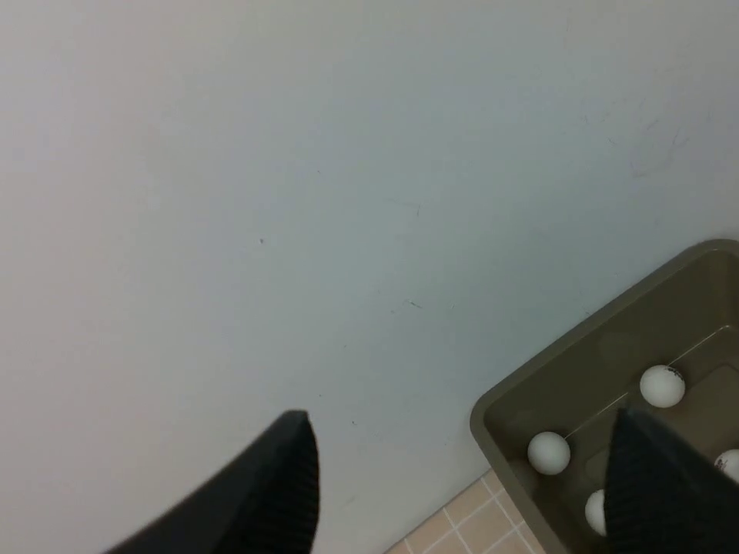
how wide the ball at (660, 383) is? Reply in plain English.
Just about 4.0 centimetres.

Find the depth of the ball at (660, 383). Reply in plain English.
Estimated at 64.8 centimetres.

